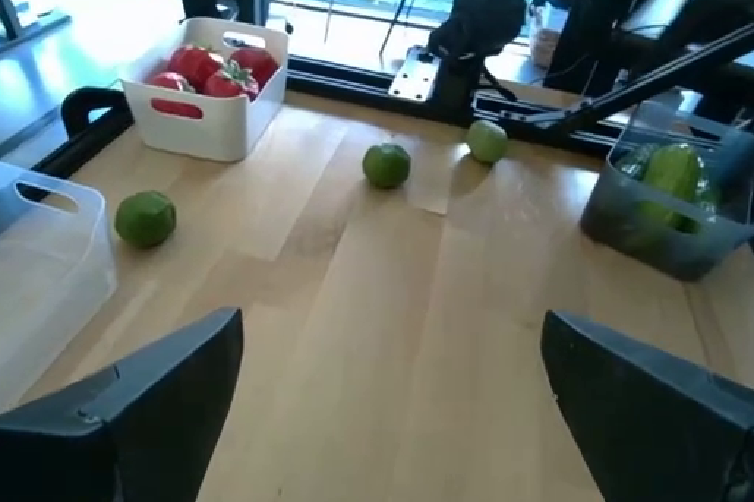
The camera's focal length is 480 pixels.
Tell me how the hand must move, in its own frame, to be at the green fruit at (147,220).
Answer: 19.1 cm to the left; 6.2 cm down; 30.1 cm forward.
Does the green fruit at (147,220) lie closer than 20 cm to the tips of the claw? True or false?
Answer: False.
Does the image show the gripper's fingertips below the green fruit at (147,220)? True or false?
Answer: True.
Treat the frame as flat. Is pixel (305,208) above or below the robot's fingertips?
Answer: Above.
